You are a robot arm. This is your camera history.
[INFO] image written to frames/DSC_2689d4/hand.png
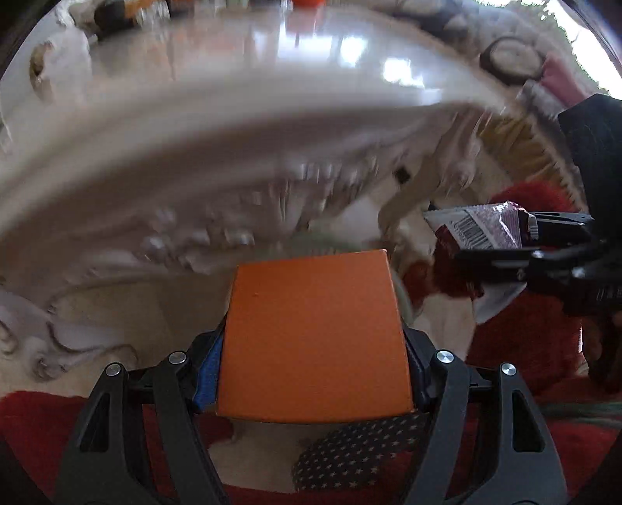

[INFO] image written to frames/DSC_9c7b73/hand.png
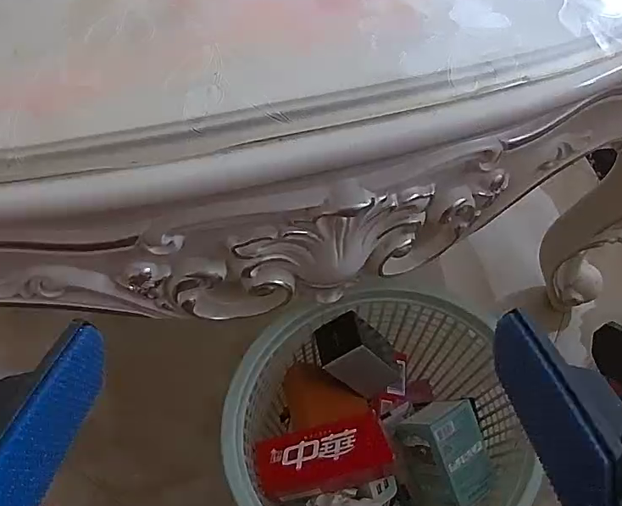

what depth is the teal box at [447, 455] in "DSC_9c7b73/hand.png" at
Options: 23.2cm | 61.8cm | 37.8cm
37.8cm
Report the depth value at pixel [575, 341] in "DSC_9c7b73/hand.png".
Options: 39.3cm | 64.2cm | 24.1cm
64.2cm
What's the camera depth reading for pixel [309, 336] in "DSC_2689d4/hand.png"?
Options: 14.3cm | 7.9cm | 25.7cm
7.9cm
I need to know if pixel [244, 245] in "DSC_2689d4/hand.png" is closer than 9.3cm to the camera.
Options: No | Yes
No
